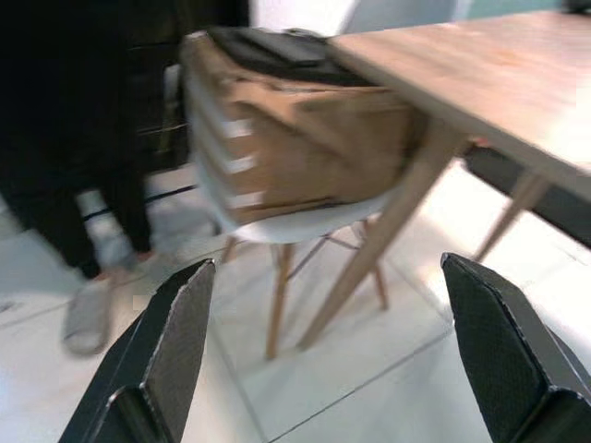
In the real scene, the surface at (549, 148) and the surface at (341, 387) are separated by 77.5 centimetres, point to point.
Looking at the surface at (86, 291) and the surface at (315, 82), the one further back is the surface at (86, 291).
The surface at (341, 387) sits 92.1 centimetres from the camera.
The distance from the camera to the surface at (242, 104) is 53.4 centimetres.
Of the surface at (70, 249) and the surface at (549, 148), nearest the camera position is the surface at (549, 148).
